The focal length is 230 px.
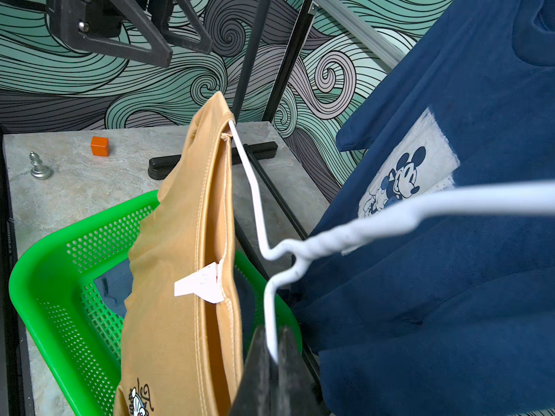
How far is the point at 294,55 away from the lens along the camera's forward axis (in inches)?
29.96

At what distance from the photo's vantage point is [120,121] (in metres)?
0.62

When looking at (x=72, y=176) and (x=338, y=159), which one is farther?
(x=338, y=159)

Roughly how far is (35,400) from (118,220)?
23.8cm

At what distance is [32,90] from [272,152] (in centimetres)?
58.8

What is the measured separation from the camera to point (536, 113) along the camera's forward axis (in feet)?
0.59

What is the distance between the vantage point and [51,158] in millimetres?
480

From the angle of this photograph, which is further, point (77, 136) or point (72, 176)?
point (77, 136)

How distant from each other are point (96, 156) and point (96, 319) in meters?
0.34

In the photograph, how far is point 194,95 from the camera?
686 mm

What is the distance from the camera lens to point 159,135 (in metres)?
0.64

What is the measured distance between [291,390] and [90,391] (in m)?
0.33

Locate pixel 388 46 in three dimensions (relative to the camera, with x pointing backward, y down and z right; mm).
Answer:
(-543, -348, 256)

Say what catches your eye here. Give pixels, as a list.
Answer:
- white wire hanger (401,215)

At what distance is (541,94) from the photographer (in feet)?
0.60

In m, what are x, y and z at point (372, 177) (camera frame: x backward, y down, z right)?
(-0.430, -0.052, 0.171)

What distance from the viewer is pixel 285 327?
94 millimetres

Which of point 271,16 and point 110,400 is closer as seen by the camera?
point 110,400
